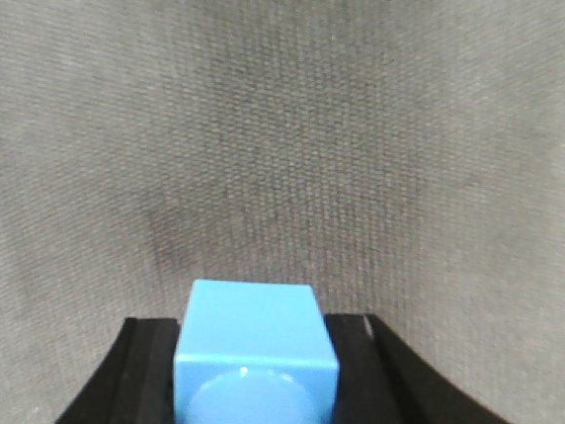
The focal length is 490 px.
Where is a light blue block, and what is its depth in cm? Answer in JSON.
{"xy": [256, 366], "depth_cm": 8.3}
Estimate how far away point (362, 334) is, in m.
0.100
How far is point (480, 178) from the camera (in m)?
0.152
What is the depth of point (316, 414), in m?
0.082
